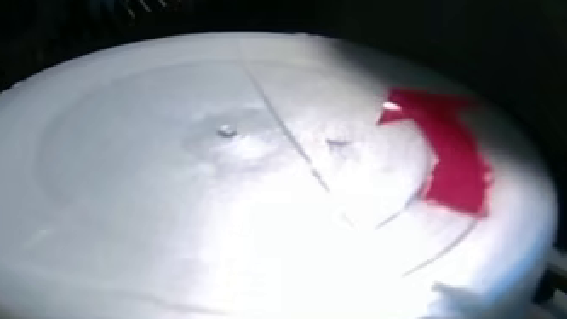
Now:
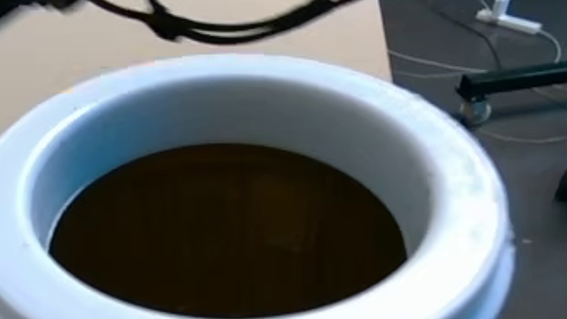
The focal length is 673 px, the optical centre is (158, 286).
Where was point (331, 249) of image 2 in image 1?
moved
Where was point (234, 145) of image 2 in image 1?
moved
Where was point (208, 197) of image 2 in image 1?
moved
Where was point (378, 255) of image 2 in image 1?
moved
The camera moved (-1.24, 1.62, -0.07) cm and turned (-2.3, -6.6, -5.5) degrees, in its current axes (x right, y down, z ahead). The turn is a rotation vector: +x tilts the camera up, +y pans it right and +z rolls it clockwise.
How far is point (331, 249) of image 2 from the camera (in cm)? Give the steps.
Match in image 1: it moved, so can't triangulate
Depth ≈ 8.9 cm
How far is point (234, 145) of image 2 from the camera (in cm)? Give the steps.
Match in image 1: it moved, so can't triangulate
Depth ≈ 8.7 cm
